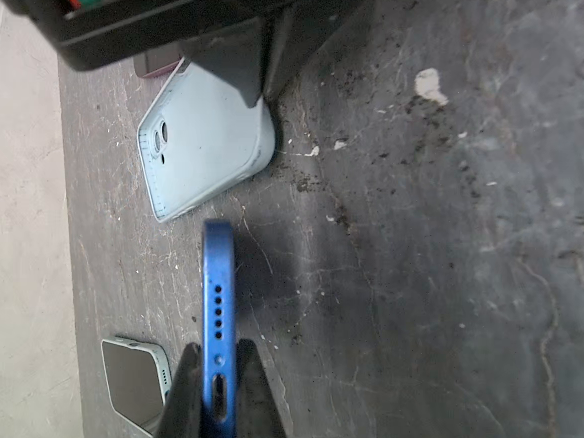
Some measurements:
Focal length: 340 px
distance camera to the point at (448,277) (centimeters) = 13.0
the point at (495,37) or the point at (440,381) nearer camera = point at (495,37)
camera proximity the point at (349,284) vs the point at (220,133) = point at (349,284)
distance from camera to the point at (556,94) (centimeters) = 10.4
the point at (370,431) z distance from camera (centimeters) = 16.0
